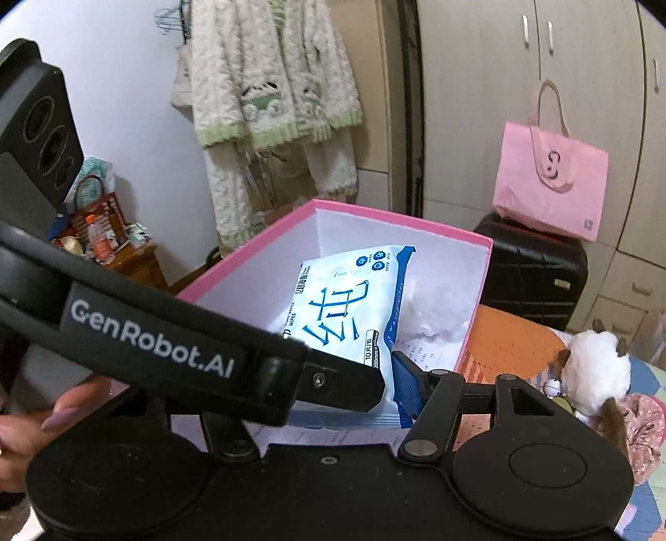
Tell me which of the spot at pixel x=493, y=271 and the spot at pixel x=384, y=227 is more distant from the lens. Answer in a sentence.
Ranking the spot at pixel x=493, y=271 and the spot at pixel x=384, y=227 by depth, the farther comes out as the spot at pixel x=493, y=271.
Compare the spot at pixel x=356, y=23 with the spot at pixel x=136, y=154: which one is closer to the camera? Answer in a sentence.
Of the spot at pixel x=356, y=23 and the spot at pixel x=136, y=154, the camera is closer to the spot at pixel x=356, y=23.
Next: depth of the spot at pixel x=267, y=26 minus depth of the spot at pixel x=291, y=381. No need to be exact. Answer in a sentence.
The difference in camera distance, the spot at pixel x=267, y=26 minus the spot at pixel x=291, y=381, is 0.57 meters.
depth of the spot at pixel x=190, y=118
No need to be exact. Answer in a sentence.
From the viewpoint of this photo, the spot at pixel x=190, y=118 is 1.18 meters away.
From the spot at pixel x=267, y=26, how far is the spot at pixel x=384, y=227? No need to be exact. Answer in a sentence.
The straight-line distance between the spot at pixel x=267, y=26 and the spot at pixel x=384, y=227 is 0.78 meters.
Between the spot at pixel x=190, y=118 and the spot at pixel x=136, y=154, what's the distance? No need to be exact. Answer in a sentence.
From the spot at pixel x=190, y=118 to the spot at pixel x=136, y=154 it is 0.31 meters.
